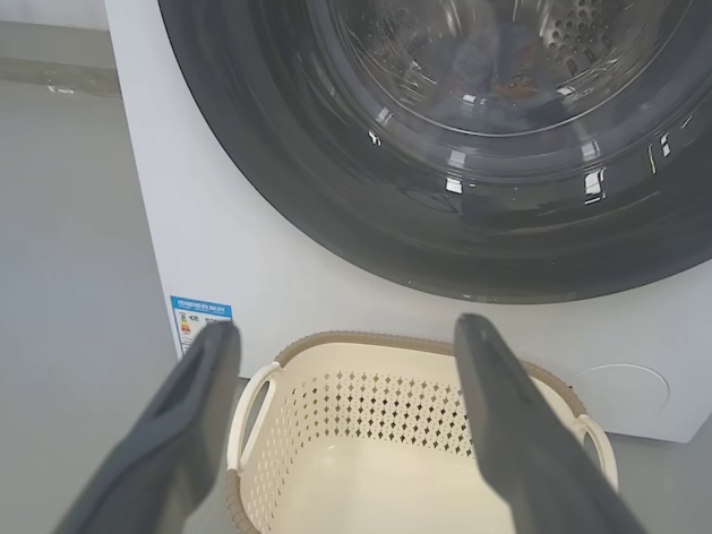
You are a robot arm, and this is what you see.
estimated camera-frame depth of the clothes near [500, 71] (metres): 0.423
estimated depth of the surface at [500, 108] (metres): 0.434
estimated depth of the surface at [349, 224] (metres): 0.436
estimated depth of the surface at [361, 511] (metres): 0.548
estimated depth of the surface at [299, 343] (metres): 0.518
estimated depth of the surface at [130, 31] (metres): 0.395
